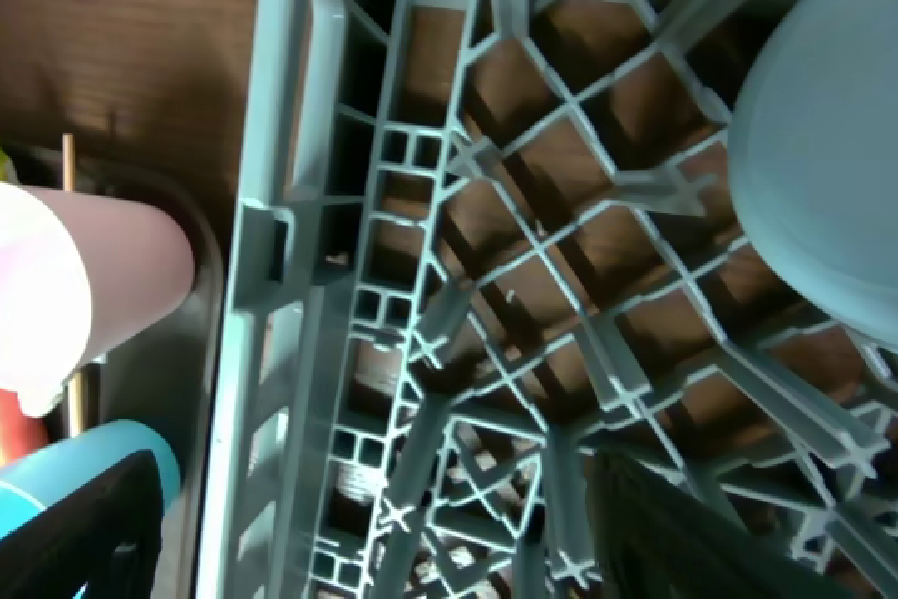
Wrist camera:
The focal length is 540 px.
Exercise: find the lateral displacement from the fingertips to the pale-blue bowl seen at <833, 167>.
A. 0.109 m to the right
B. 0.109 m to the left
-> A
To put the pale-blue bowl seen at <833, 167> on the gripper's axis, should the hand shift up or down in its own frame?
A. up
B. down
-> A
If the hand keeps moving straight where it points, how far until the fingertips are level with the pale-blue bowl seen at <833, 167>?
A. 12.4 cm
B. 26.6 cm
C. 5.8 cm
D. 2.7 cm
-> C
